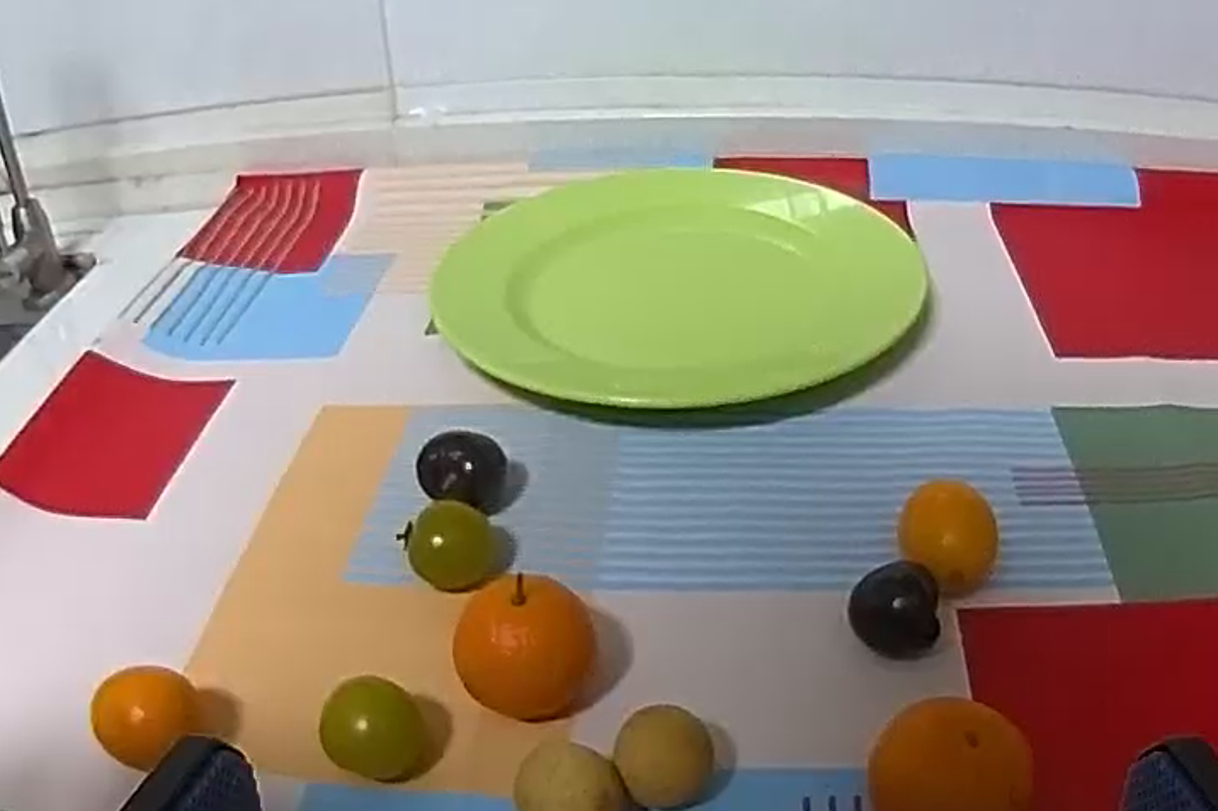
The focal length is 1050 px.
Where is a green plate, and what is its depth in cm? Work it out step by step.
Location: (689, 284)
Endpoints: (431, 289), (926, 289)
Apparent size = 926 - 431 = 495 px
Actual size ≈ 21.5 cm
Depth = focal length · actual size / apparent size = 1050 · 21.5 / 495 = 45.6 cm
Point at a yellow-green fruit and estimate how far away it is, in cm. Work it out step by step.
Location: (660, 752)
Endpoints: (665, 704), (665, 808)
Apparent size = 808 - 704 = 104 px
Actual size ≈ 2.6 cm
Depth = focal length · actual size / apparent size = 1050 · 2.6 / 104 = 26.2 cm
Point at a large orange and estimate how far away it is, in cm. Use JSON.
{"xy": [953, 767], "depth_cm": 22.6}
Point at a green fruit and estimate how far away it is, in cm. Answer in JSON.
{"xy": [368, 730], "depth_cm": 25.4}
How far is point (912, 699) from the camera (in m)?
0.283
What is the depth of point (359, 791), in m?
0.260
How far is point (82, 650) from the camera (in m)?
0.298
